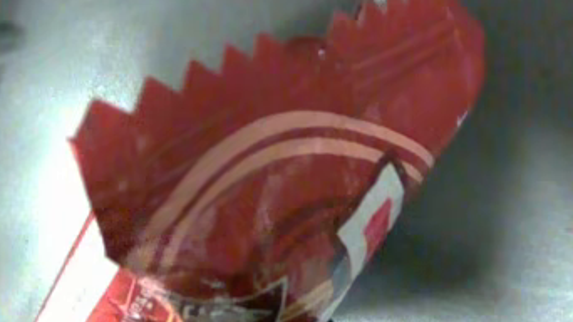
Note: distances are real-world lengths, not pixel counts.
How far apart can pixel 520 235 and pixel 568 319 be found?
0.050 ft

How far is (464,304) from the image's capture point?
0.088 meters

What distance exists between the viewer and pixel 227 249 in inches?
2.52

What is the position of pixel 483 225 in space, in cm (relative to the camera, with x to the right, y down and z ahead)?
(2.9, 0.9, 8.3)

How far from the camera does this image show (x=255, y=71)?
66 mm

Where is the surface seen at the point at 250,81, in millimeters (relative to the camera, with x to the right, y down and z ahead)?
(-4, -10, 66)

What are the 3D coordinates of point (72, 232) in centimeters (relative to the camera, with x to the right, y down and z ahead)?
(-3.9, 1.3, 9.9)

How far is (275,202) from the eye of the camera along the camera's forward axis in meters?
0.065

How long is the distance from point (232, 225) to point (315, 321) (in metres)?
0.017

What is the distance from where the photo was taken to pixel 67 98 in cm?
8.6

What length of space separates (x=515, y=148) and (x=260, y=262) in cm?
4.0

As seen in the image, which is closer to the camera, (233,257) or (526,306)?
(233,257)

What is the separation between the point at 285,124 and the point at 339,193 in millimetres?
11

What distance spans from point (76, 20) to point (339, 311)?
2.52 inches

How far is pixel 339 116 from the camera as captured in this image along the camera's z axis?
68 millimetres

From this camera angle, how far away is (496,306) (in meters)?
0.087

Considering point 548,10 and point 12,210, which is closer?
point 548,10

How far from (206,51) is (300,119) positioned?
2.3 cm

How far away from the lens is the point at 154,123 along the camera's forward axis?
64 millimetres

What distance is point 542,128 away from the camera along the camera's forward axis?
0.249ft
